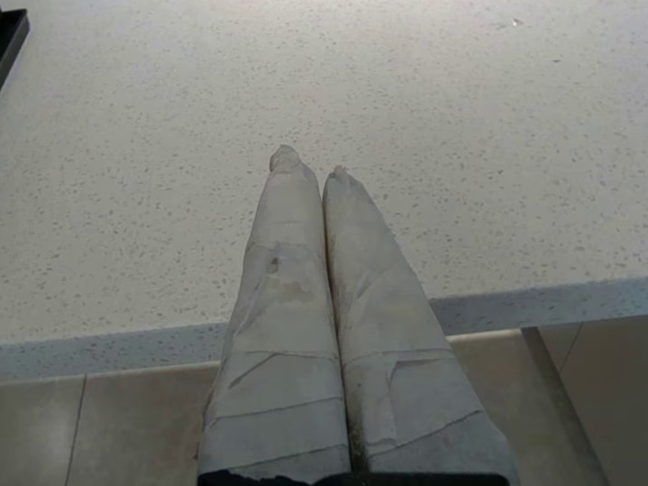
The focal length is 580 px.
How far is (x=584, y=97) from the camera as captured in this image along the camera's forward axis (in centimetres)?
47.1

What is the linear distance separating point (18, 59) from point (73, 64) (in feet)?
0.21

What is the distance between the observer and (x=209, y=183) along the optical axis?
1.359ft

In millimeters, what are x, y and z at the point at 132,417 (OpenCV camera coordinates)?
(-395, 363, 1182)

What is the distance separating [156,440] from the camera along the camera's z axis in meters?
1.15

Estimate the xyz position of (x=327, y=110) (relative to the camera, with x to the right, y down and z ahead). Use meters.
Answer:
(0.003, -0.107, 0.470)

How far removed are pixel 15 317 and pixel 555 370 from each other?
3.694ft

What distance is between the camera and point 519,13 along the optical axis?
0.57m

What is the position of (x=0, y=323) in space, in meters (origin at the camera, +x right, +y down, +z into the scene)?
(-0.194, 0.048, 0.333)

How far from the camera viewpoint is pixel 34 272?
0.36 meters

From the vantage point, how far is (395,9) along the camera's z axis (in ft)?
1.92

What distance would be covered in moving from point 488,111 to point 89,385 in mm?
1085

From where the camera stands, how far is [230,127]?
1.505 feet

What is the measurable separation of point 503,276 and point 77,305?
0.26 meters

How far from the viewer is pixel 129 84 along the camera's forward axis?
51.0 cm

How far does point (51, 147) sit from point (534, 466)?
3.348ft

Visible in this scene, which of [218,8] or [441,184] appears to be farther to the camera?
[218,8]

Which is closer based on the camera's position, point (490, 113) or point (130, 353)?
point (130, 353)

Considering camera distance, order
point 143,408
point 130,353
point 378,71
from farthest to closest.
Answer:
1. point 143,408
2. point 378,71
3. point 130,353

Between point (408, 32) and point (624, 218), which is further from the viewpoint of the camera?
point (408, 32)

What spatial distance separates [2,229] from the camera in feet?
1.27

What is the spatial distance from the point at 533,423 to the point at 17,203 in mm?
1053

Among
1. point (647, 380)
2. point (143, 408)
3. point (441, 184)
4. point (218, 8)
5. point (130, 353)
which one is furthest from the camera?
point (143, 408)
